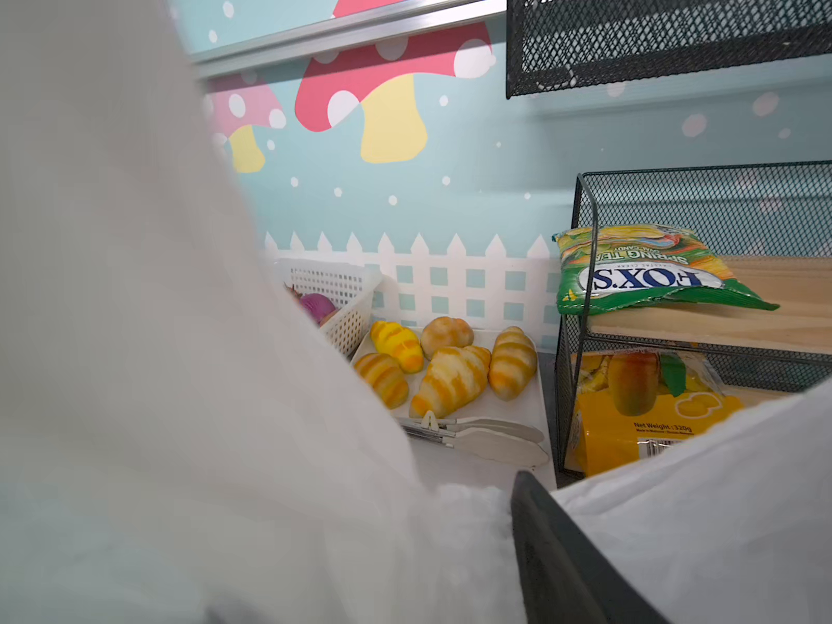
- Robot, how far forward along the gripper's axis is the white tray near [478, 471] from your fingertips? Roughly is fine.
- 19 cm
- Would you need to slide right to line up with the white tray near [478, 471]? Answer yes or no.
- yes
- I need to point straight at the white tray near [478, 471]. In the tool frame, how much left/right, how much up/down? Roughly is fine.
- 9 cm to the right, then 23 cm down
